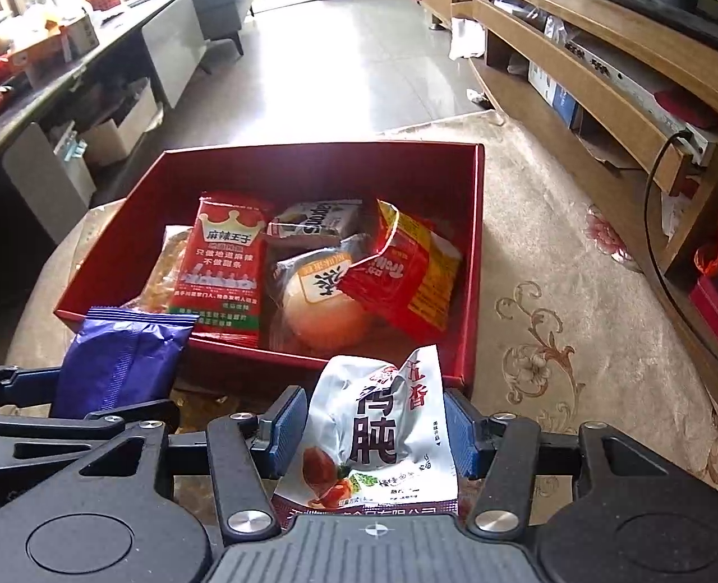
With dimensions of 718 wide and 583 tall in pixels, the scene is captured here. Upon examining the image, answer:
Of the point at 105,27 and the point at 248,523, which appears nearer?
the point at 248,523

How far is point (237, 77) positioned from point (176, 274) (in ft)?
4.508

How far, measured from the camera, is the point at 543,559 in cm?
4.5

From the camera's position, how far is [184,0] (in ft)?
3.628

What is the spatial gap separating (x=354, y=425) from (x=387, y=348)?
0.443 ft

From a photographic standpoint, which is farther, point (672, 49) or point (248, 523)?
point (672, 49)

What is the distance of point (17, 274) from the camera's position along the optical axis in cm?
53.4

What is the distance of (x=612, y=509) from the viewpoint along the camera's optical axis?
5.2 centimetres

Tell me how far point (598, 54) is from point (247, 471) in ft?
2.117

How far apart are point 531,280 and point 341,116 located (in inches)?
34.99

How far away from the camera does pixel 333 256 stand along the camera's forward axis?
10.40 inches

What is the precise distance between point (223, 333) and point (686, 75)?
0.466 meters

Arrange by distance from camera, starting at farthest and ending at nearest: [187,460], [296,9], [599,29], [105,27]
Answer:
[296,9] > [105,27] > [599,29] > [187,460]

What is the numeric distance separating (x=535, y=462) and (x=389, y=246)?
18.3 centimetres

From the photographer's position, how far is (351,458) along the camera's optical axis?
0.125 metres

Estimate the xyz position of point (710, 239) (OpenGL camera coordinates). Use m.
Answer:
(0.416, 0.066, -0.364)

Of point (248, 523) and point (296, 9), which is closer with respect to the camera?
point (248, 523)

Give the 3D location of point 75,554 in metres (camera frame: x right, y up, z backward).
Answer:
(-0.041, -0.037, -0.041)

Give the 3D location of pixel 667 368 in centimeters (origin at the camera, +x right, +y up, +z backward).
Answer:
(20.8, -5.1, -22.3)

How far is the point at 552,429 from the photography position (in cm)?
21.8

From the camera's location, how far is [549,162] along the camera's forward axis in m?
0.356

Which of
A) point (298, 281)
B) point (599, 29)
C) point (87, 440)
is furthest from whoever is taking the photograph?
point (599, 29)

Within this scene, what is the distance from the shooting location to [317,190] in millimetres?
338
